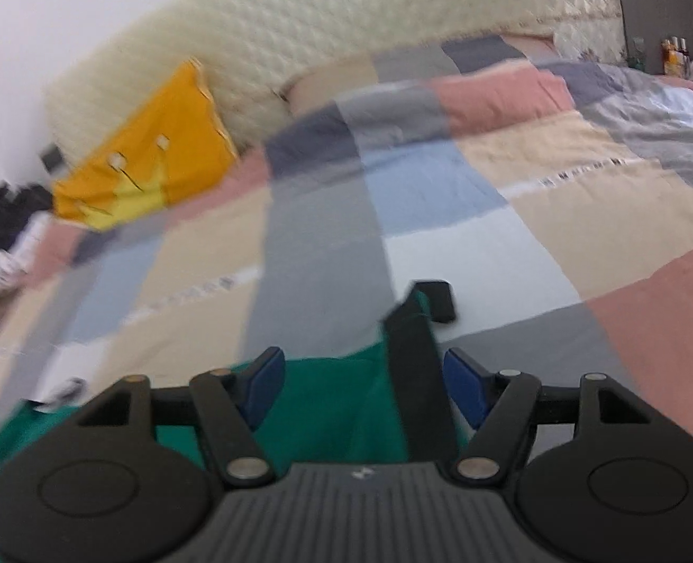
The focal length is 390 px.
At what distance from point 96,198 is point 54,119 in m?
0.41

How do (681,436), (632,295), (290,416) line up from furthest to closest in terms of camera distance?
(632,295) → (290,416) → (681,436)

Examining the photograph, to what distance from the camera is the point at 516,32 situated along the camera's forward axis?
2.582 ft

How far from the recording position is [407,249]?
1.420ft

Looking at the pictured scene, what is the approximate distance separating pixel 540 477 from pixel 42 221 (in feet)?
4.66

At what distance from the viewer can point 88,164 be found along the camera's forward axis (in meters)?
0.90

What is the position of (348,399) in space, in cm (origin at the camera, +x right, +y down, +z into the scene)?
(0.1, 7.6, 24.3)

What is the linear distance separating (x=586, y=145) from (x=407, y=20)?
0.58m

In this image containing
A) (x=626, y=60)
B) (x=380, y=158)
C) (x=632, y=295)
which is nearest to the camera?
(x=632, y=295)

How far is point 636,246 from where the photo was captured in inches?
12.66

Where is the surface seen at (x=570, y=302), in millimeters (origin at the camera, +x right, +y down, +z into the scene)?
(197, 20, 305)

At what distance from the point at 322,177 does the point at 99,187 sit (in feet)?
2.23

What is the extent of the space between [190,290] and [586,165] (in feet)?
1.91

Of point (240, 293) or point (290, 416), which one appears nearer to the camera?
point (290, 416)

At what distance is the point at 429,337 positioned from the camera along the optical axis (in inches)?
9.06

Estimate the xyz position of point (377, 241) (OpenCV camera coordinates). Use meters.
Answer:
(0.037, -0.048, 0.460)

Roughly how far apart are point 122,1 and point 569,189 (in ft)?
4.00

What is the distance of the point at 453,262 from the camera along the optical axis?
39.4 cm

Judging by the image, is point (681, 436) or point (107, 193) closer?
point (681, 436)

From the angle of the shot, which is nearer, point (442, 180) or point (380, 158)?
point (442, 180)

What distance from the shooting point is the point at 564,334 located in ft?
0.92

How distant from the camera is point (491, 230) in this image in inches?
16.46

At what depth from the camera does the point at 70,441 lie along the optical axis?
56 millimetres
